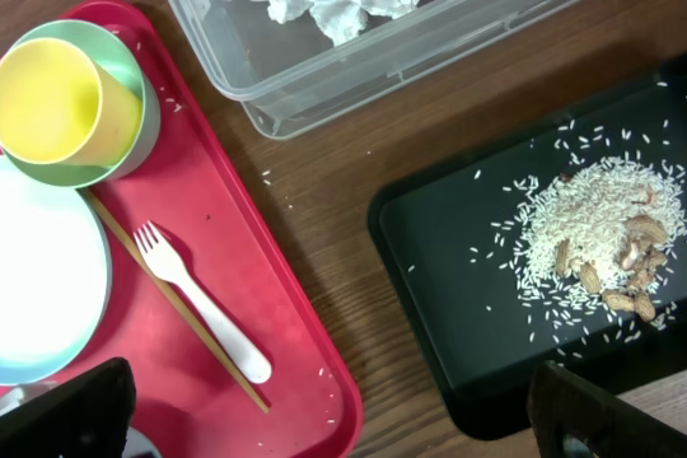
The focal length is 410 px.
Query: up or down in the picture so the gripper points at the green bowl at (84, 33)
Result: Up
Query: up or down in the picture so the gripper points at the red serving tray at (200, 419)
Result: Down
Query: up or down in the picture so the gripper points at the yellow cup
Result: Up
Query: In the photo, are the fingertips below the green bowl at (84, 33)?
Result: Yes
